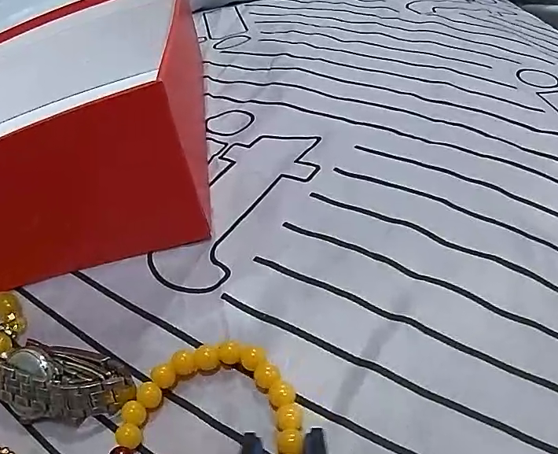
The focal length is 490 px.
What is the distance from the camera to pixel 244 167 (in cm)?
21.4

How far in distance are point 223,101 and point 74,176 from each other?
0.412 feet

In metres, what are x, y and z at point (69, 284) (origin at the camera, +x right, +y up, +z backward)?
(-0.082, -0.020, -0.179)

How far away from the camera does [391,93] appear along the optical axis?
24.5cm

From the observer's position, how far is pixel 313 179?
7.85 inches

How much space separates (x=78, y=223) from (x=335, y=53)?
19.4 cm

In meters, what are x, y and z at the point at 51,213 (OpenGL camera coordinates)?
(-0.081, 0.008, -0.163)

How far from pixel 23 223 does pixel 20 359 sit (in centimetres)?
5.1

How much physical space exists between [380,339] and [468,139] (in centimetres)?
11.4

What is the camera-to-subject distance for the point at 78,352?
0.476 ft

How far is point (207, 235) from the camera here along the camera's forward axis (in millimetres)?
184

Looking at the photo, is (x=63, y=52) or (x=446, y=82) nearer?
(x=446, y=82)

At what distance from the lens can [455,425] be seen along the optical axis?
11.7 centimetres

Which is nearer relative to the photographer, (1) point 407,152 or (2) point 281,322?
(2) point 281,322

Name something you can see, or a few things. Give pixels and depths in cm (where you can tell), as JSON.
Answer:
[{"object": "orange-yellow bead bracelet", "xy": [156, 391]}, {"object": "silver watch", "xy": [58, 387], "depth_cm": 13.3}]

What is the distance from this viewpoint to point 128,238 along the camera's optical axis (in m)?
0.178

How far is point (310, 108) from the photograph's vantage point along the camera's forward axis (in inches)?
9.53

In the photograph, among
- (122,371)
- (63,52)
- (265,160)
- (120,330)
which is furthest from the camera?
(63,52)
